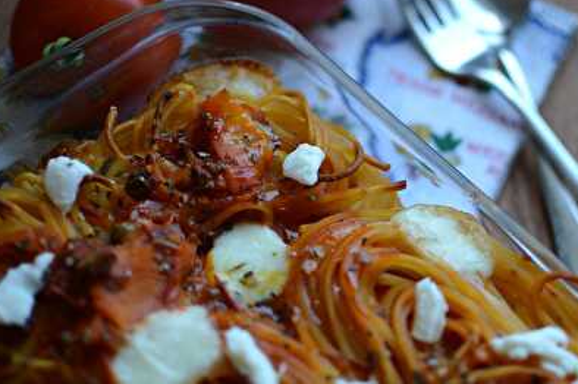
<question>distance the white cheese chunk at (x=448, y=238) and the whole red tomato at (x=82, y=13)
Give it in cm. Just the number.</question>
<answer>16.4</answer>
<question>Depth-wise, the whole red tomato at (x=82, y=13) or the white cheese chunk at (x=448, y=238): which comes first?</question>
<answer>white cheese chunk</answer>
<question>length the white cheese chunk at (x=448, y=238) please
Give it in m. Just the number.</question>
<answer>0.033</answer>
